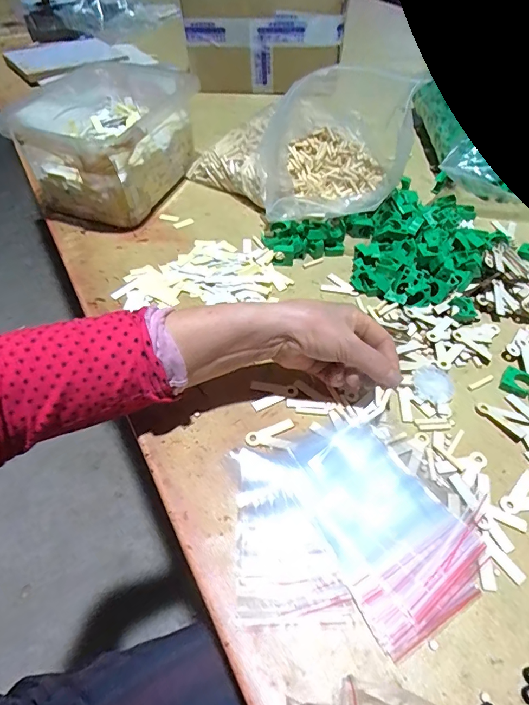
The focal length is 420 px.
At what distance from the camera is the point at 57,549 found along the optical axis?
0.97m

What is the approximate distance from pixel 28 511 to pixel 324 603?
0.97 metres

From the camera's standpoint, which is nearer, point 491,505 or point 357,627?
point 357,627

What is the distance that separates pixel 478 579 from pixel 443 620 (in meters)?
0.04

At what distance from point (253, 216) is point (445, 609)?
488mm

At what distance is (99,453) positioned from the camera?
1.11 metres

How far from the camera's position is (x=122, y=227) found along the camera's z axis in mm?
564

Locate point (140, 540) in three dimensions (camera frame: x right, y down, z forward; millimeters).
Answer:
(-289, 437, 983)

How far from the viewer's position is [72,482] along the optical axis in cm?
106.8

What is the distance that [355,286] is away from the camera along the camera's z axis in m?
0.50

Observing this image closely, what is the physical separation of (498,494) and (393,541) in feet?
0.33

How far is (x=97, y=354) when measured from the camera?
1.010 feet

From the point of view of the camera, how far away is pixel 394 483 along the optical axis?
346 millimetres

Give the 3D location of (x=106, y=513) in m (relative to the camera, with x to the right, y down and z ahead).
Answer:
(-0.381, 0.388, 1.020)

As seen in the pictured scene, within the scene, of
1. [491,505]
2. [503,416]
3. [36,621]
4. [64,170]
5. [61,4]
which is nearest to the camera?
[491,505]

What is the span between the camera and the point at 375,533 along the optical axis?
0.32 metres

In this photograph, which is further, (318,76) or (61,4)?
(61,4)

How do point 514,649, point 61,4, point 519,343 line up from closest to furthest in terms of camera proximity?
1. point 514,649
2. point 519,343
3. point 61,4

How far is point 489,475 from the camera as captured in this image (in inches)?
13.94

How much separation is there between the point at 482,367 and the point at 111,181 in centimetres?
46.9

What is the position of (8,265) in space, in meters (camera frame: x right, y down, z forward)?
(-0.946, -0.321, 1.565)

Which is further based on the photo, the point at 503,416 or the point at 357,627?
the point at 503,416

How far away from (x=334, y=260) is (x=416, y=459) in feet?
0.89
